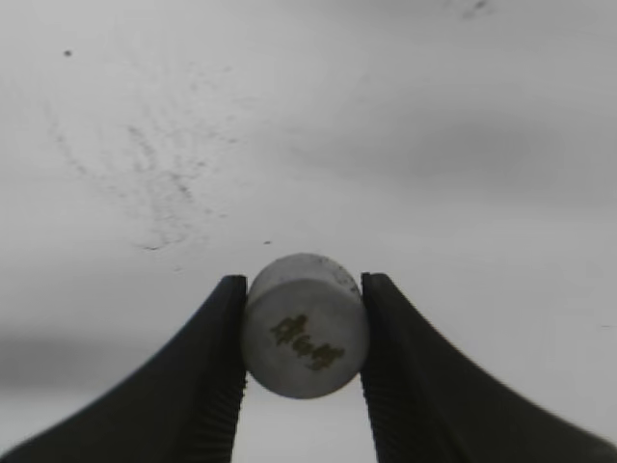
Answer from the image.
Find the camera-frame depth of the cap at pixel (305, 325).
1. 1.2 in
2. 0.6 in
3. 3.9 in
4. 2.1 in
3. 3.9 in
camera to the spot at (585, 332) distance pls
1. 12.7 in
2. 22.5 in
1. 12.7 in
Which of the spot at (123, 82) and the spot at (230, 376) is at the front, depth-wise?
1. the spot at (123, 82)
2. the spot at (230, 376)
2. the spot at (230, 376)
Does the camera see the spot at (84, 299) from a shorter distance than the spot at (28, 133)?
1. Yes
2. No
2. No
